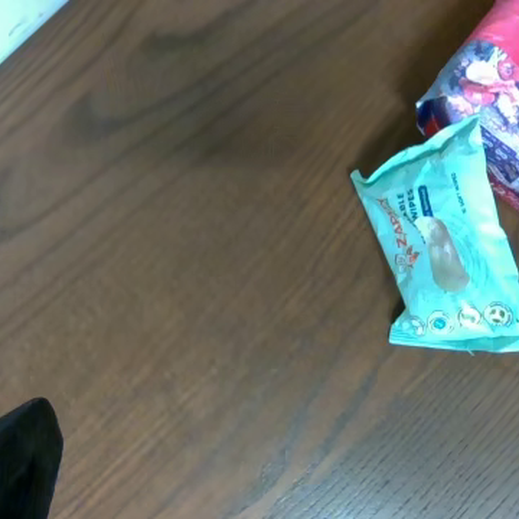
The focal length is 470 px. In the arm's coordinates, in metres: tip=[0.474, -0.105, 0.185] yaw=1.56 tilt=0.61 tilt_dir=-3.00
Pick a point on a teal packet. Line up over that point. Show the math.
Teal packet: pixel (427, 196)
Spot straight below the gripper: (316, 368)
Error right in the picture ≈ 0.062 m
Error up in the picture ≈ 0.093 m
Picture right, in the arm's axes = (cos(yaw), sin(yaw)) = (cos(1.56), sin(1.56)) = (0.011, 1.000)
Picture up, in the arm's axes = (-sin(yaw), cos(yaw)) = (-1.000, 0.011)
Move = error right × picture right + error up × picture up = 0.062 × (0.011, 1.000) + 0.093 × (-1.000, 0.011) = (-0.092, 0.063) m
Goal = tip + move = (0.474, -0.105) + (-0.092, 0.063) = (0.382, -0.042) m
Distance to move = √((-0.092)² + 0.063²) = 0.112 m
Lined up to begin with (within 0.02 m)? 0.112 ≥ 0.02, so no
